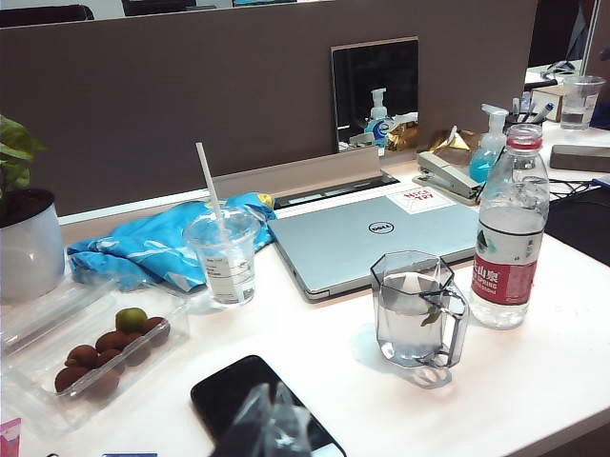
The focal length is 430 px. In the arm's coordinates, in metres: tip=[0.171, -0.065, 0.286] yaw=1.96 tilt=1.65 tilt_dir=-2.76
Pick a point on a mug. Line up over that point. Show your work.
Mug: at (415, 308)
Going straight down, the gripper lands: below the image
Offset right in the image ~ 0.087 m
Offset up in the image ~ 0.273 m
Image right, in the arm's axes = (cos(yaw), sin(yaw)) = (cos(1.96), sin(1.96)) = (-0.379, 0.925)
Image up, in the arm's axes = (-sin(yaw), cos(yaw)) = (-0.925, -0.379)
Move = offset right * image right + offset up * image up = 0.087 * (-0.379, 0.925) + 0.273 * (-0.925, -0.379) = (-0.285, -0.023) m
Goal = tip + move = (0.171, -0.065) + (-0.285, -0.023) = (-0.114, -0.088) m
Distance to move = sqrt((-0.285)**2 + (-0.023)**2) = 0.286 m
Lined up already (within 0.02 m)? 0.286 >= 0.02, so no
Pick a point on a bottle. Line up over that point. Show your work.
Bottle: at (511, 238)
Going straight down, the gripper lands: below the image
Offset right in the image ~ 0.196 m
Offset up in the image ~ 0.330 m
Image right, in the arm's axes = (cos(yaw), sin(yaw)) = (cos(1.96), sin(1.96)) = (-0.379, 0.925)
Image up, in the arm's axes = (-sin(yaw), cos(yaw)) = (-0.925, -0.379)
Move = offset right * image right + offset up * image up = 0.196 * (-0.379, 0.925) + 0.330 * (-0.925, -0.379) = (-0.380, 0.056) m
Goal = tip + move = (0.171, -0.065) + (-0.380, 0.056) = (-0.209, -0.009) m
Distance to move = sqrt((-0.380)**2 + 0.056**2) = 0.384 m
Lined up already (within 0.02 m)? 0.384 >= 0.02, so no
